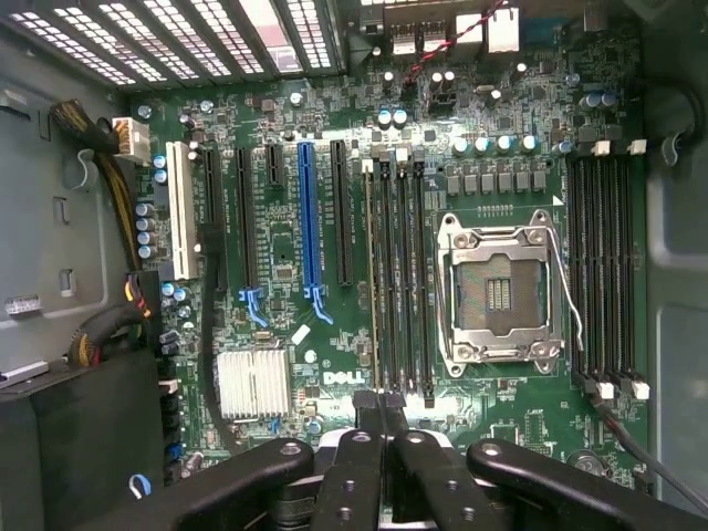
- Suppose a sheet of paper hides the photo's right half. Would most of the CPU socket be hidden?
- yes
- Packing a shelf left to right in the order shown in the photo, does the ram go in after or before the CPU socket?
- before
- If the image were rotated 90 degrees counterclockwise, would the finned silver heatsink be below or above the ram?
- below
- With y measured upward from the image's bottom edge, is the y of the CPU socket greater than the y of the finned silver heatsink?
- yes
